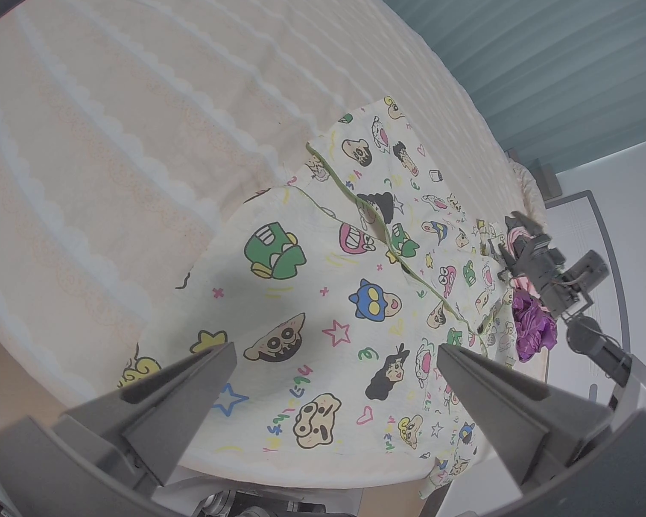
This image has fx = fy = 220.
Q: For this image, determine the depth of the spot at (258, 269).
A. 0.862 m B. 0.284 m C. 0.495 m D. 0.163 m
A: D
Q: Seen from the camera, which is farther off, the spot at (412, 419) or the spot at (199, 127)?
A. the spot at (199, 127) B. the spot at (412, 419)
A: B
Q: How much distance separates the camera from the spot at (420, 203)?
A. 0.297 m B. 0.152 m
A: A
